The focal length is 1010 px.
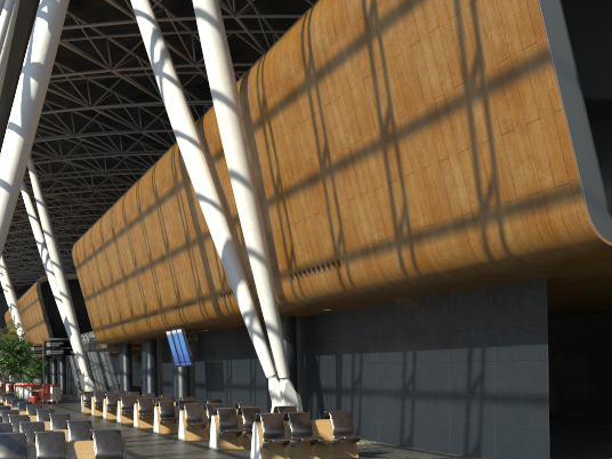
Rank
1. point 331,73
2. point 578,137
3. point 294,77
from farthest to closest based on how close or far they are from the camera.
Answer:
point 294,77 → point 331,73 → point 578,137

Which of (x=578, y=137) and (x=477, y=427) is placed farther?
(x=477, y=427)

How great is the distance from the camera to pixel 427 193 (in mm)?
15933

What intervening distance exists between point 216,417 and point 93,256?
2502 centimetres

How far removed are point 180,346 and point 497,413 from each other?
58.2 ft

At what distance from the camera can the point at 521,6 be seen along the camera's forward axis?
42.5 feet

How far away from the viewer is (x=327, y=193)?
19.4 metres

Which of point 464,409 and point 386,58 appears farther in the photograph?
point 464,409

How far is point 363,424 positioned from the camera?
75.2 ft

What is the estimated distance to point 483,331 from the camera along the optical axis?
18.2 metres

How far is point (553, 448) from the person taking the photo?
1999 centimetres

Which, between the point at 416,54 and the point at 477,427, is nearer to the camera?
the point at 416,54

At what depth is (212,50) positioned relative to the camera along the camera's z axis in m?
21.7

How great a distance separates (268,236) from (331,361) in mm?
3944

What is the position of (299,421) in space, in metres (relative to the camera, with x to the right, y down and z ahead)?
(-0.09, 3.51, 18.26)

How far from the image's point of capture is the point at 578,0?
20.1 m

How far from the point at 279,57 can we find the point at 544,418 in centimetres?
859

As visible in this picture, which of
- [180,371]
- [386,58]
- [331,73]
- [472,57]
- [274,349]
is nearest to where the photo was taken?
[472,57]

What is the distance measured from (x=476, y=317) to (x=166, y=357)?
2610 cm

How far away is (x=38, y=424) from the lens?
1649cm

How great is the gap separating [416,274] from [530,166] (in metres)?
4.06

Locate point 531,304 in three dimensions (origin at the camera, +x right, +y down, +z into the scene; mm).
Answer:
(3653, 1246, 16861)

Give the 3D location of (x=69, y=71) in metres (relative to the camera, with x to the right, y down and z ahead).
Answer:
(-12.20, -8.08, 52.66)
